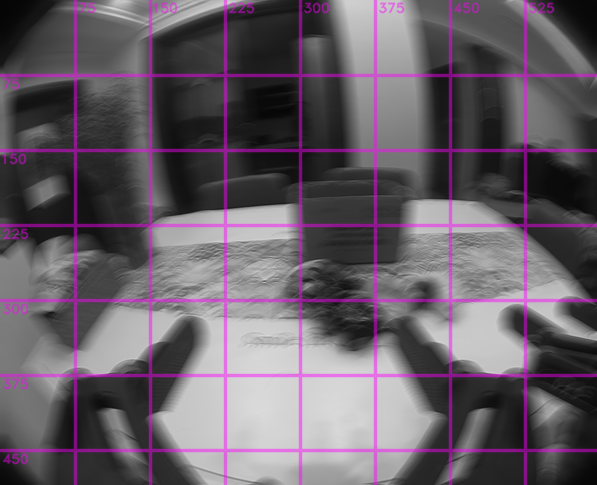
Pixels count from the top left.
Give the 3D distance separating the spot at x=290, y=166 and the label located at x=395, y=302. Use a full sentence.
The real-world distance between the spot at x=290, y=166 and the label located at x=395, y=302 is approximately 134.6 inches.
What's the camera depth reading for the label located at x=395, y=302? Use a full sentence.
The range from the camera to the label located at x=395, y=302 is 13.1 inches.
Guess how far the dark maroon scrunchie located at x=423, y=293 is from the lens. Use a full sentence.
The distance between the lens and the dark maroon scrunchie located at x=423, y=293 is 13.2 inches.
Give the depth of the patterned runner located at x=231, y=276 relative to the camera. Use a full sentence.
Looking through the camera, the patterned runner located at x=231, y=276 is about 19.5 inches away.
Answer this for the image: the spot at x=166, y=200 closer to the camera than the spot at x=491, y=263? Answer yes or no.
No.
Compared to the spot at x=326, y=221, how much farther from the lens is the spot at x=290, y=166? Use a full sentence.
The spot at x=290, y=166 is farther from the camera than the spot at x=326, y=221 by 117.5 inches.
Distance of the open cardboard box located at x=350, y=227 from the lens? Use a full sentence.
Relative to the camera, the open cardboard box located at x=350, y=227 sits at a depth of 17.4 inches.
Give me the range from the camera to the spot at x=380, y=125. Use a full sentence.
The image puts the spot at x=380, y=125 at a depth of 53.5 inches.
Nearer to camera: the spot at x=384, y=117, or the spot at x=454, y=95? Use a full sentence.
Between the spot at x=384, y=117 and the spot at x=454, y=95, the one more in the foreground is the spot at x=384, y=117.
